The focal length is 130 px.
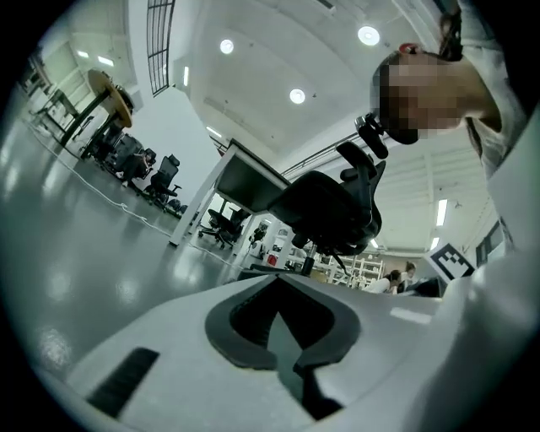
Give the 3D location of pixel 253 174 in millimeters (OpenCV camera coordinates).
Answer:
(-158, -311, 970)

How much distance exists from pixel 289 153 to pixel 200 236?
6.018 metres

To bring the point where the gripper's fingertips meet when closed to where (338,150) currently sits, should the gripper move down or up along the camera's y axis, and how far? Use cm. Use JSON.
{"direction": "up", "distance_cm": 32.7}

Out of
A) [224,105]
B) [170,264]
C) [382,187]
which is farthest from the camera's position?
[224,105]

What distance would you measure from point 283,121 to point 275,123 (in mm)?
448

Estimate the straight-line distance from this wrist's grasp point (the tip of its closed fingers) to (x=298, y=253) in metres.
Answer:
2.454

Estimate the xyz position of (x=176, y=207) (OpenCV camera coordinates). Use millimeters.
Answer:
(-2483, -169, 2809)

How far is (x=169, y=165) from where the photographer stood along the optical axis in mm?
2252

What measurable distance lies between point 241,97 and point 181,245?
7275mm

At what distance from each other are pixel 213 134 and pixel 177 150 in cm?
584.1

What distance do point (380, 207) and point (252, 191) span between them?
12.920ft

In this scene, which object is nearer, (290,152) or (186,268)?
(186,268)

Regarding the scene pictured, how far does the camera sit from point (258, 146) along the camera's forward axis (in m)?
7.532

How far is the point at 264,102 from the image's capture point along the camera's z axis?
480.5 centimetres

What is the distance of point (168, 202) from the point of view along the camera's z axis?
2723 millimetres

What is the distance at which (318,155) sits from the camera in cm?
390.7

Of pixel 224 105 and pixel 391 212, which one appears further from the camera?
pixel 224 105

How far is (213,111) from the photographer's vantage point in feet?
19.784

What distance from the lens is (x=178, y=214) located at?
277.8 cm

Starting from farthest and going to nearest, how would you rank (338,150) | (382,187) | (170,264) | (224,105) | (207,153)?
(224,105), (207,153), (382,187), (338,150), (170,264)

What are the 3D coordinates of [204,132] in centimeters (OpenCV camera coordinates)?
(-223.3, -262.1, 342.5)

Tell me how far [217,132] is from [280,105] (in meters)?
5.012

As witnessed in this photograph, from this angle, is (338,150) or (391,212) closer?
(338,150)

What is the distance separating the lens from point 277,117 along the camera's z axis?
5344mm

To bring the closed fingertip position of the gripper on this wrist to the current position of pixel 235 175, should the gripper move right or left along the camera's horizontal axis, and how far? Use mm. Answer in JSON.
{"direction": "left", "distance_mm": 352}

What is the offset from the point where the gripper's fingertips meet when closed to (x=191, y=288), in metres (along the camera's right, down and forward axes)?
(-0.240, 0.159, 0.181)

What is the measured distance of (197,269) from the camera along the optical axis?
1.526 feet
